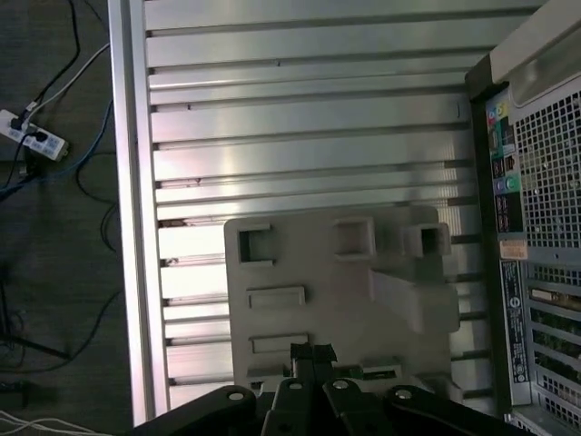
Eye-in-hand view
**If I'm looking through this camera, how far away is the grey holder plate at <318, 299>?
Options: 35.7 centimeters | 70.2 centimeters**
35.7 centimeters

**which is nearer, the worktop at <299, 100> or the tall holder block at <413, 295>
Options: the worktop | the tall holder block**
the tall holder block

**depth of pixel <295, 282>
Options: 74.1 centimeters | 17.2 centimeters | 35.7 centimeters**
35.7 centimeters

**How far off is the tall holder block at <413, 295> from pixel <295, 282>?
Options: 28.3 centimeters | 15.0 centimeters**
15.0 centimeters

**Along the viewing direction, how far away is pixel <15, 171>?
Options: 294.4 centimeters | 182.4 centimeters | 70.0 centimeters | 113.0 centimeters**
113.0 centimeters

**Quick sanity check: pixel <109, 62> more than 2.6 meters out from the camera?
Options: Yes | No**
No

